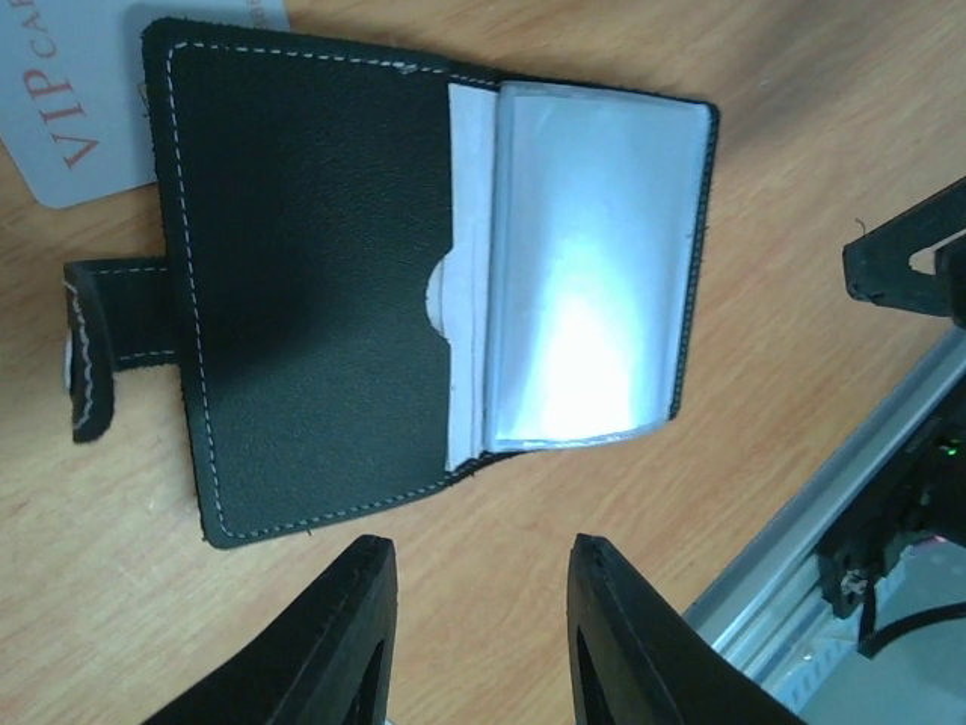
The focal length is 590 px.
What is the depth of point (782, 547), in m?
0.293
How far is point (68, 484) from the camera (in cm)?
11.9
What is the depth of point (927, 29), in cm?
23.5
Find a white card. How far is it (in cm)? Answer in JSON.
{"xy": [76, 132], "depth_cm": 10.3}
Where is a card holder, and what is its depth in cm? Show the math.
Pixel: (424, 278)
Opposite edges: (347, 517), (413, 53)
Size in the image = sqrt((413 - 347)**2 + (517 - 53)**2) = 469 px
Physical size ~ 10.5 cm
Distance = focal length * physical size / size in the image = 590 * 10.5 / 469 = 13.2 cm
